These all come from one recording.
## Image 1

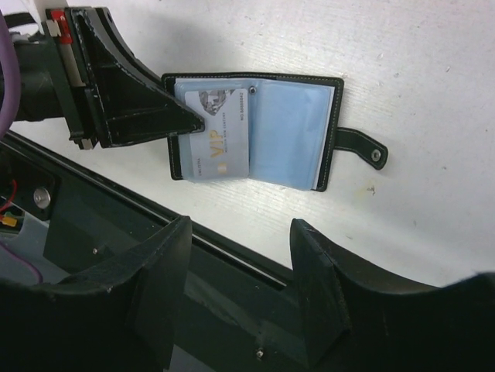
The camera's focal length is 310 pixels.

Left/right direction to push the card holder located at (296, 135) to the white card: left.
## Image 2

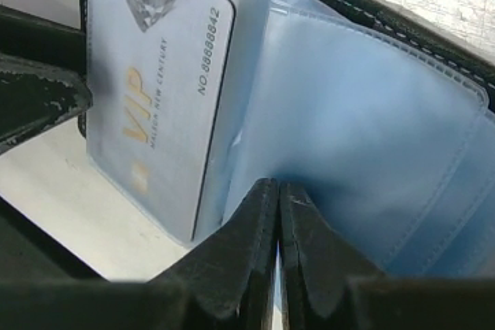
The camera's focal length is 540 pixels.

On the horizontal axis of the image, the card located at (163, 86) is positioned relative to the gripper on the left.
